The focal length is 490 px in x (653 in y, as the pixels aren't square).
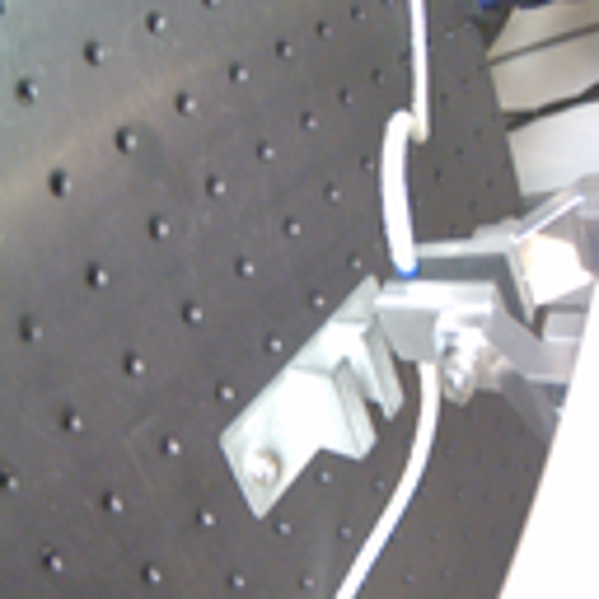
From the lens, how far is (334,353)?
0.651 feet

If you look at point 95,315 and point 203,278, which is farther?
point 203,278

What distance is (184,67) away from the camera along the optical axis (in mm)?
165

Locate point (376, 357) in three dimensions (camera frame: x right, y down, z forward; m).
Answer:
(0.031, 0.017, 0.182)

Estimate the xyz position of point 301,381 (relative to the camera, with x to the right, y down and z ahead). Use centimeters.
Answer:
(0.2, 2.3, 18.4)

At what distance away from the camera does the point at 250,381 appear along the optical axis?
18.0 centimetres

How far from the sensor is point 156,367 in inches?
6.23

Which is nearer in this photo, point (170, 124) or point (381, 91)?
point (170, 124)

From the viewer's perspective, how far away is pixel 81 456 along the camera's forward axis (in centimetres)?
14.2

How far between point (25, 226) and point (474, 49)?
263mm

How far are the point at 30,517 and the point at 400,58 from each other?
22.2 centimetres

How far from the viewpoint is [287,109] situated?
19.2 centimetres

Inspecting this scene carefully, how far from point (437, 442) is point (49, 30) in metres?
0.226

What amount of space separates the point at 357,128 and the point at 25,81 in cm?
13.9

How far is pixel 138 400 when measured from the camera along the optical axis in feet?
0.505

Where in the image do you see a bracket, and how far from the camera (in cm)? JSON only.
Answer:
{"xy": [329, 400], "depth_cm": 17.4}

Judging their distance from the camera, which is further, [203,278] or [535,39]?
[535,39]

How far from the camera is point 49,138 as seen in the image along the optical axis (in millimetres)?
137
